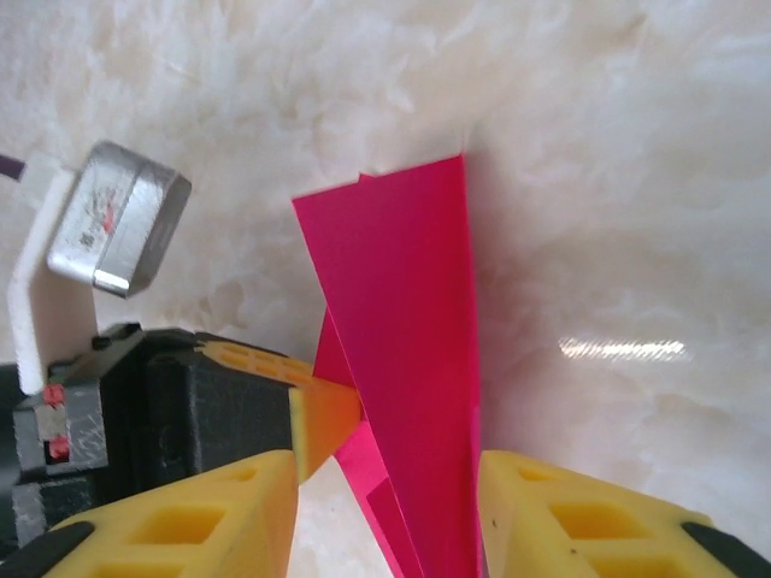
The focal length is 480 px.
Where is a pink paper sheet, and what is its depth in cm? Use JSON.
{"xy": [387, 237], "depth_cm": 14.4}
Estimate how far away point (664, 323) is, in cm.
14.1
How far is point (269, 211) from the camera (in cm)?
24.2
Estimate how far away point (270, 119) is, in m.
0.247
